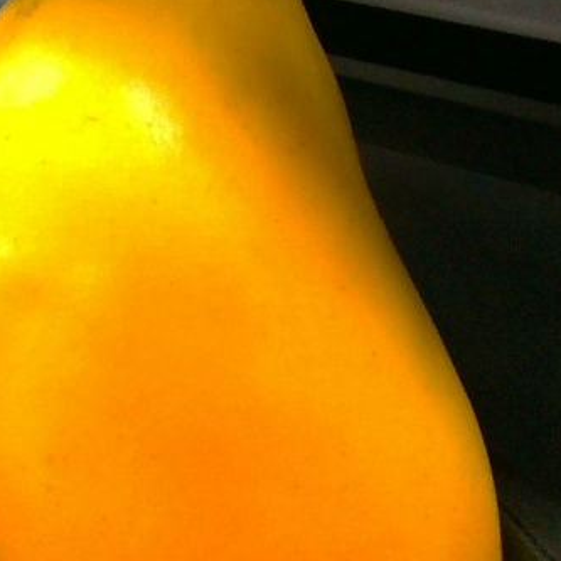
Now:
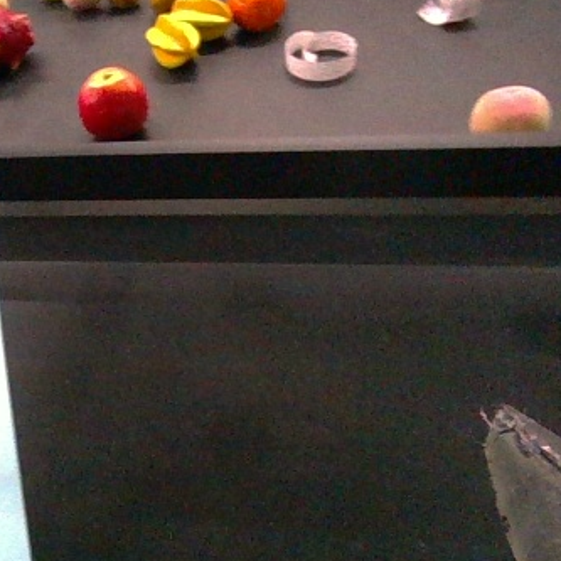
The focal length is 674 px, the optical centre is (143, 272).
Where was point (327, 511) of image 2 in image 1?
hidden
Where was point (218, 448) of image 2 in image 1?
hidden
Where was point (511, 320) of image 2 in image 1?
out of view
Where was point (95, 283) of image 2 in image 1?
hidden
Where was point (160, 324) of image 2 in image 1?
hidden
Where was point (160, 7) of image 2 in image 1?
out of view
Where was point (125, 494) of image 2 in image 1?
hidden
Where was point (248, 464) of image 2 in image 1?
hidden
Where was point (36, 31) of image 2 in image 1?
out of view
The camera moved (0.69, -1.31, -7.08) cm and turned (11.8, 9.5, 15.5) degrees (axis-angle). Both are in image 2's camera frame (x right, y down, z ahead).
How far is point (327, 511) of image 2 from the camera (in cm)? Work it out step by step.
Same point in image 1: hidden, so can't triangulate
Depth ~ 51.2 cm
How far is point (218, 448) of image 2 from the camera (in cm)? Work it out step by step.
Same point in image 1: hidden, so can't triangulate
Depth ~ 56.1 cm
